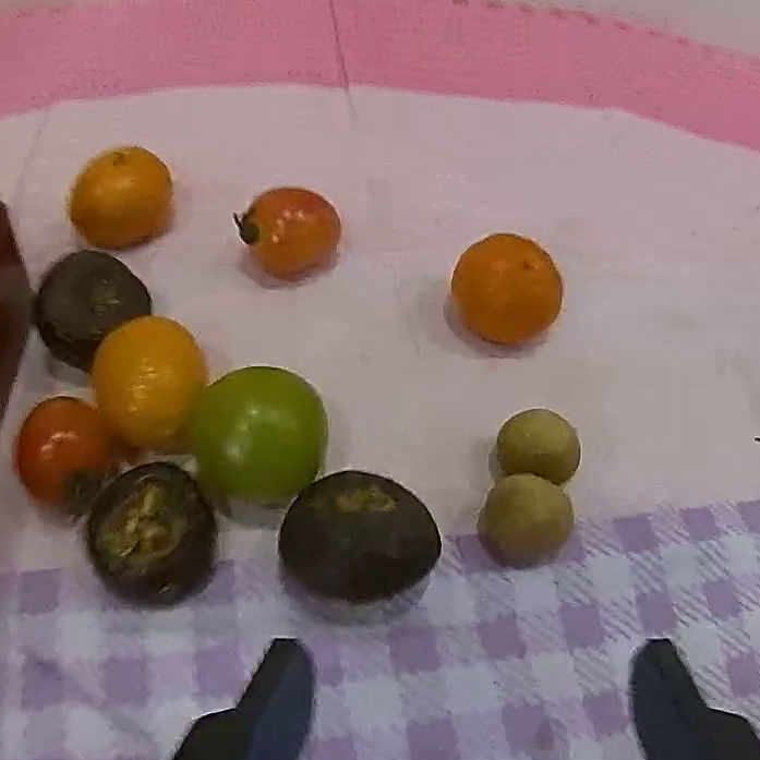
> Would a 25 mm slot accommodate the dark brown wrinkled fruit @ column 356, row 538 widthwise?
no
> How distant is the green tomato @ column 258, row 424 from the dark brown wrinkled fruit @ column 356, row 538 in mm? No need to be exact.
37 mm
> Length of the straight line joining the reddish tomato @ column 64, row 449 and the orange citrus @ column 149, row 371 in mm? No need to be exact.
31 mm
